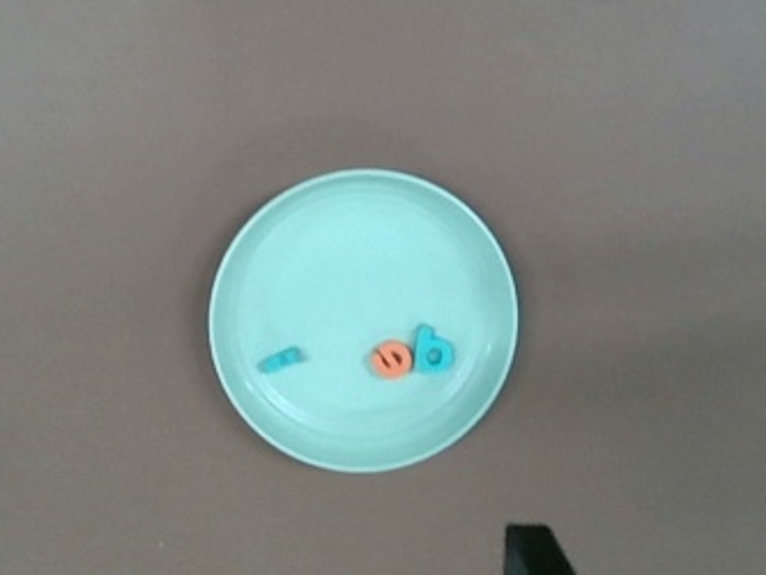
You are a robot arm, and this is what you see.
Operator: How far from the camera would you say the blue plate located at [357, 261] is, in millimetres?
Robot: Roughly 589 mm.
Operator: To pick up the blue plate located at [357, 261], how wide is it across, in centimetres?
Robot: Around 19.8 cm across.
